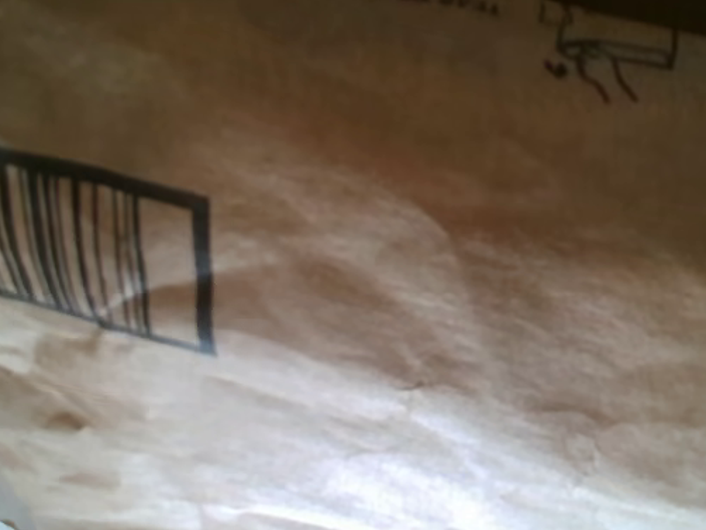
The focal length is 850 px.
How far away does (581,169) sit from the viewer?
0.406 feet

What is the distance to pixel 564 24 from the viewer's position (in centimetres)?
12.5

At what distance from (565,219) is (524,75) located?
0.071ft

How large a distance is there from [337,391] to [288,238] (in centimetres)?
3.6

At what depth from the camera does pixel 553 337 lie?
13.6 cm

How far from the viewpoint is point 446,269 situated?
0.14 metres

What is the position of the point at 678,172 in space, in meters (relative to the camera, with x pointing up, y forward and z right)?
(0.013, 0.121, 0.046)

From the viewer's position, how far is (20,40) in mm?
141

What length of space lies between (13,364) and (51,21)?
102mm

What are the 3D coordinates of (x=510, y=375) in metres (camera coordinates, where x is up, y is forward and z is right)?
(-0.019, 0.144, 0.027)

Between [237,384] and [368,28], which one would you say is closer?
[368,28]

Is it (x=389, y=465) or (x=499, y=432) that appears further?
(x=389, y=465)

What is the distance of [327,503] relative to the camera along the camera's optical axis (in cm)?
21.7

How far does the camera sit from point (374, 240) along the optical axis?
0.14 m

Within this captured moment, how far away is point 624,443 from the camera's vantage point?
14.6cm

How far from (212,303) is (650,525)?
0.317 feet
